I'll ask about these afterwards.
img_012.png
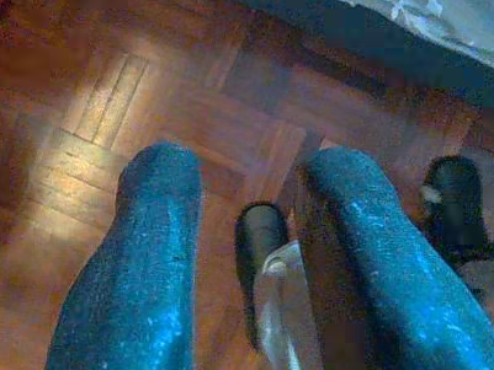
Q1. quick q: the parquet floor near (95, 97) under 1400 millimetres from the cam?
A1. yes

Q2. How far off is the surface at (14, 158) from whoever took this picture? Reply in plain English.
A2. About 615 millimetres from the camera.

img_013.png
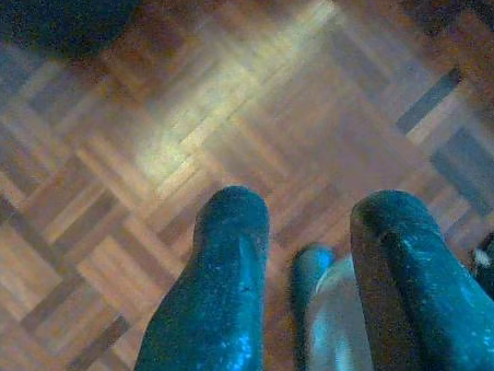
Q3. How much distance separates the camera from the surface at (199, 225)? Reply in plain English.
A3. Depth: 92 millimetres.

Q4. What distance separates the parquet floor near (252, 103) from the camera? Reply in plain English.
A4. About 637 millimetres.

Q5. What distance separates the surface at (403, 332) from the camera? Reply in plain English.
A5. Approximately 64 millimetres.

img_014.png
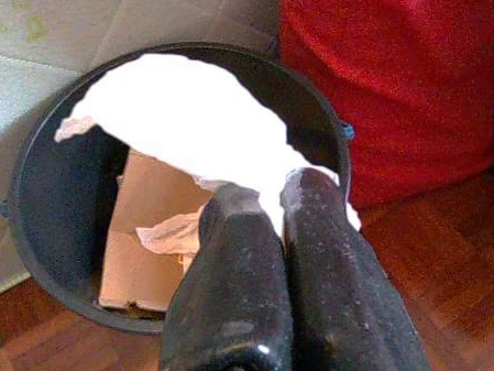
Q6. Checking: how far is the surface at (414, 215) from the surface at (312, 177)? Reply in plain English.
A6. It's about 599 millimetres.

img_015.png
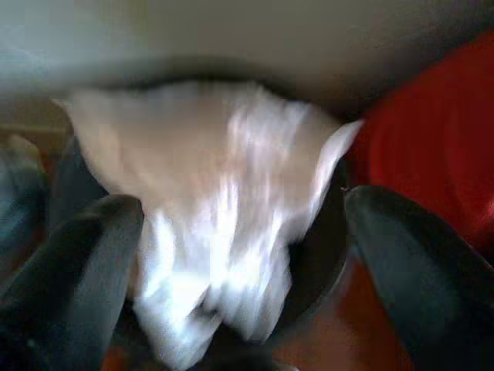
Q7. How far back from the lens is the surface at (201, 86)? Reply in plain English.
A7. Estimated at 312 millimetres.

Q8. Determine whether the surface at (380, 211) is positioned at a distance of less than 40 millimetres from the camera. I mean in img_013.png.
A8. no

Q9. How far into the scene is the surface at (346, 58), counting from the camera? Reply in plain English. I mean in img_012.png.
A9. It's 642 millimetres away.

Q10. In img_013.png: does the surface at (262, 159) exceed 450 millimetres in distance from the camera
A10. yes

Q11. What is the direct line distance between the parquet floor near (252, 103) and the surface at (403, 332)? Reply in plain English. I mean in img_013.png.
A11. Roughly 590 millimetres in a straight line.

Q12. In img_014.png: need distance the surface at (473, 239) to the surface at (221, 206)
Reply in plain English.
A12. I get 640 millimetres.

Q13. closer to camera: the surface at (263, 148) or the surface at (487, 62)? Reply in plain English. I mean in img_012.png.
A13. The closer one is the surface at (487, 62).

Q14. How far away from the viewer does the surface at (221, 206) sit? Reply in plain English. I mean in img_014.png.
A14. Approximately 76 millimetres.

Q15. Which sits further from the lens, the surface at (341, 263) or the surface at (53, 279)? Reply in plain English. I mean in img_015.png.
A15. The more distant is the surface at (341, 263).

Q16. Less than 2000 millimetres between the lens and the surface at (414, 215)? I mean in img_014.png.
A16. yes

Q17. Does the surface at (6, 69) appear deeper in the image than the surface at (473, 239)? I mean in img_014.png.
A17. no

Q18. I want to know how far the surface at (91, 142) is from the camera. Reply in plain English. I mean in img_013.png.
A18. Close to 654 millimetres.

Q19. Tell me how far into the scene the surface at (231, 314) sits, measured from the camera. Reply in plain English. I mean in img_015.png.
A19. Roughly 276 millimetres.

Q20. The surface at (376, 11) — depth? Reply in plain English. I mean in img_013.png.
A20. 624 millimetres from the camera.

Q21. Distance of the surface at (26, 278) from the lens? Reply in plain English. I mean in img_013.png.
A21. 660 millimetres or so.

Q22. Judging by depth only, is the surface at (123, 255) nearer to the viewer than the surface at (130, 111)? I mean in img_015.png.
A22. yes

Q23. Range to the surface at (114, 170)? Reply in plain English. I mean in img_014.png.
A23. Roughly 510 millimetres.

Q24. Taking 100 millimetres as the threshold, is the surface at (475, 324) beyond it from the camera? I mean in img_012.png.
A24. no

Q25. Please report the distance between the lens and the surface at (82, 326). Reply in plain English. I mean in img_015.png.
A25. About 66 millimetres from the camera.

